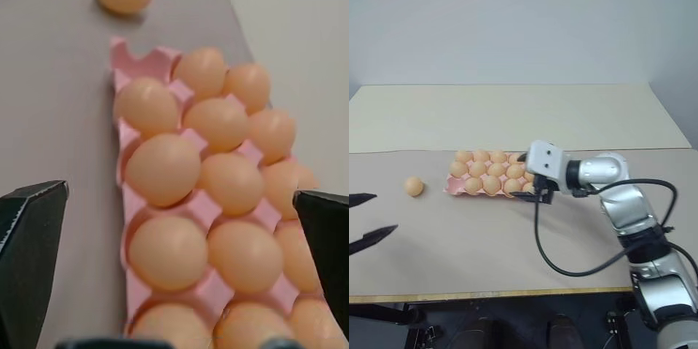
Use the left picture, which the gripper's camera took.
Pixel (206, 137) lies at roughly 24 centimetres from the camera.
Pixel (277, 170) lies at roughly 25 centimetres from the camera.
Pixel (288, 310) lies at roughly 20 centimetres from the camera.
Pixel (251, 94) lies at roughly 29 centimetres from the camera.
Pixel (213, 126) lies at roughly 24 centimetres from the camera.
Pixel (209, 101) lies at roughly 25 centimetres from the camera.
